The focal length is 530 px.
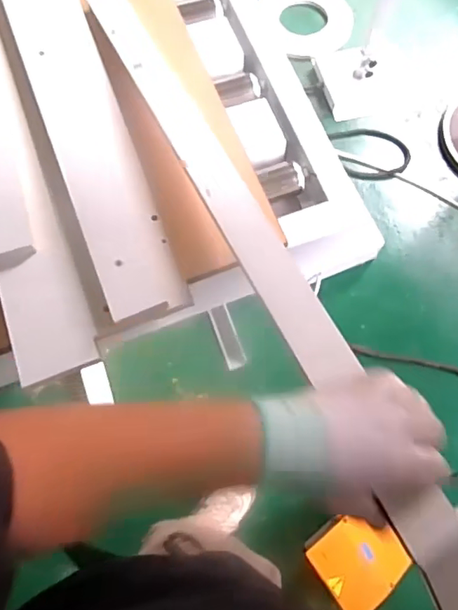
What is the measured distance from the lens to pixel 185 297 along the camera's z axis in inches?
23.59

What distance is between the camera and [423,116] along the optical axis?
174.4 centimetres

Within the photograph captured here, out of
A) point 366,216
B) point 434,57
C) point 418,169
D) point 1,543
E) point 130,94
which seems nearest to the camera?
point 1,543

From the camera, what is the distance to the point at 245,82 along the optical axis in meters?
0.738

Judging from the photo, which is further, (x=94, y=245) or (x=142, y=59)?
(x=142, y=59)

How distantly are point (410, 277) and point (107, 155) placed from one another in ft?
3.992

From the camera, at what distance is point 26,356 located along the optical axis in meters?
0.578

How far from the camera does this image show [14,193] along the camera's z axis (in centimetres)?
62.6

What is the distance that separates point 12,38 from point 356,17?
1742 millimetres

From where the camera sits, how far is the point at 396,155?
67.60 inches

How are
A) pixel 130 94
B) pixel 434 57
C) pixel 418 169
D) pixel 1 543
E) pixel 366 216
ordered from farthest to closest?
pixel 434 57
pixel 418 169
pixel 366 216
pixel 130 94
pixel 1 543

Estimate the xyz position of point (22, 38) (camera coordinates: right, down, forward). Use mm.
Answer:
(-275, -358, 688)

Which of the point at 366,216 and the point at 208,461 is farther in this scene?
the point at 366,216

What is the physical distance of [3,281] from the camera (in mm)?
600

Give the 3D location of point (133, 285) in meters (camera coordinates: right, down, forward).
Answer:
(-0.100, -0.025, 0.581)

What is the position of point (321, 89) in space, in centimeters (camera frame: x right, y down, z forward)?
(34.4, -80.2, 183.7)

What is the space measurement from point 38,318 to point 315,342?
30.1 centimetres

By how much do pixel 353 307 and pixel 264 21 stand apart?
1.137 meters

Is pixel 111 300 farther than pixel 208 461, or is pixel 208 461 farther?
pixel 111 300

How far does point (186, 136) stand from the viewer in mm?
601

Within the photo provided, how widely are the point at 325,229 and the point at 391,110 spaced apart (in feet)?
1.883

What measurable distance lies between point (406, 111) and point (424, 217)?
0.409 m

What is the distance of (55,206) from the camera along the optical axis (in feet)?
2.031
